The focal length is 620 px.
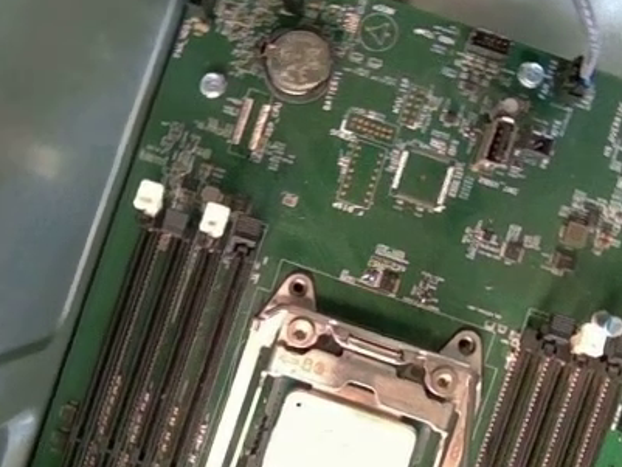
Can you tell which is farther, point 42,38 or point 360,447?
point 360,447

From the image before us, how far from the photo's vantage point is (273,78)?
0.189m

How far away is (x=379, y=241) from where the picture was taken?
0.194 m

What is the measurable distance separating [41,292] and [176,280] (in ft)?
0.132

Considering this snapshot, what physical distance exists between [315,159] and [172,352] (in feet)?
0.246

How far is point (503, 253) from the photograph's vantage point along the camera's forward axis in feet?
0.635

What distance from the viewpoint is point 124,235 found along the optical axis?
194 millimetres

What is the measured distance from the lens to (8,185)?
13.1 centimetres

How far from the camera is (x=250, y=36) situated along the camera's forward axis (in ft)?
0.645

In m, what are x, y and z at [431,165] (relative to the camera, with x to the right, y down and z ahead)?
(0.038, -0.021, 0.195)

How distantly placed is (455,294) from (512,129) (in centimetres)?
5.3

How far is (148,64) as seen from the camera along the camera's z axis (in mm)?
188

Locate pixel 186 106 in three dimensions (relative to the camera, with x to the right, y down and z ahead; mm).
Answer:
(-39, -40, 196)

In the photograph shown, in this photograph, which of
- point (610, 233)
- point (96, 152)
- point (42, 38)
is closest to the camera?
point (42, 38)

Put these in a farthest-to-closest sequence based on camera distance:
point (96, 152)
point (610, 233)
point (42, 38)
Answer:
point (610, 233) > point (96, 152) > point (42, 38)

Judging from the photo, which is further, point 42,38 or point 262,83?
point 262,83

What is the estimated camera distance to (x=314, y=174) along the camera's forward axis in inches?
7.66

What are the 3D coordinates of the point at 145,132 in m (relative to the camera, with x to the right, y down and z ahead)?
(-0.053, -0.032, 0.196)

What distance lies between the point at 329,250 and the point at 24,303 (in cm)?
8.9

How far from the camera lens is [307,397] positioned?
184 millimetres

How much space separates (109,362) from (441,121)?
0.418 feet

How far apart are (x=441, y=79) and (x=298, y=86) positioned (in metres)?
0.046
